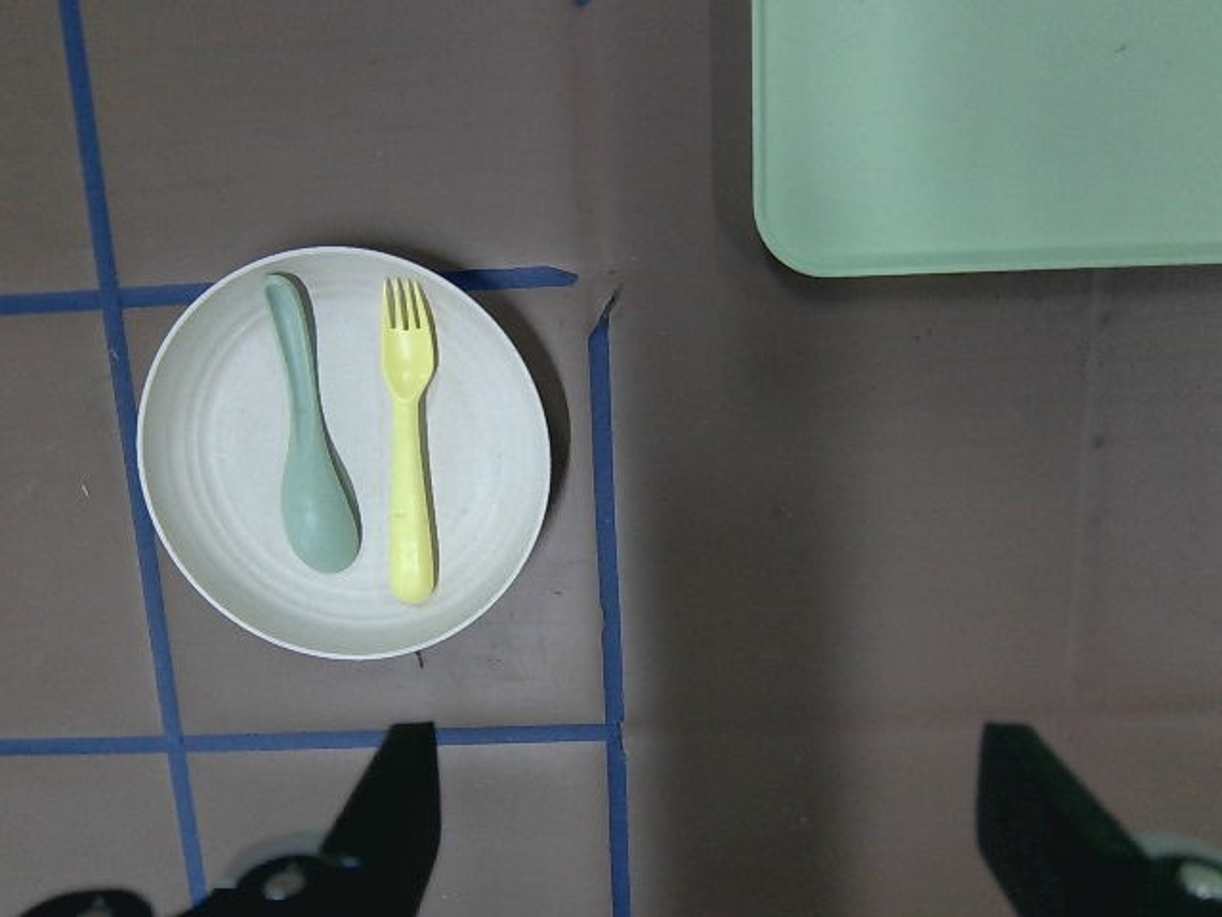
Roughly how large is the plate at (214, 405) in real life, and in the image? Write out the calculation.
Actual size ≈ 20.6 cm
Edges: (138, 452), (548, 452)
Size in the image = 548 − 138 = 410 px
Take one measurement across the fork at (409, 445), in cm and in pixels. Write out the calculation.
Actual size ≈ 16.6 cm
Edges: (409, 281), (409, 602)
Size in the image = 602 − 281 = 321 px
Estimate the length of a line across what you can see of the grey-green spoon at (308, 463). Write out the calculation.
Actual size ≈ 15.5 cm
Edges: (267, 279), (332, 571)
Size in the image = √((332 − 267)² + (571 − 279)²) = 299 px
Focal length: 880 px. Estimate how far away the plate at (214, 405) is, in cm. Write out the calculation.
Depth = focal length × actual size / size in the image = 880 × 20.6 / 410 = 44.2 cm
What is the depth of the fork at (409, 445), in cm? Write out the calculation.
Depth = focal length × actual size / size in the image = 880 × 16.6 / 321 = 45.5 cm
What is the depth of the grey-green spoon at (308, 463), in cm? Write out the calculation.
Depth = focal length × actual size / size in the image = 880 × 15.5 / 299 = 45.6 cm
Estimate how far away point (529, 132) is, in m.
0.434
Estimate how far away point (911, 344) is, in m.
0.450
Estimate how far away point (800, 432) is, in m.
0.458
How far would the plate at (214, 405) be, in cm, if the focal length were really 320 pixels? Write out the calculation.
Depth = focal length × actual size / size in the image = 320 × 20.6 / 410 = 16.1 cm
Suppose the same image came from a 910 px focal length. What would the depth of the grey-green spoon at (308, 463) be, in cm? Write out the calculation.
Depth = focal length × actual size / size in the image = 910 × 15.5 / 299 = 47.2 cm
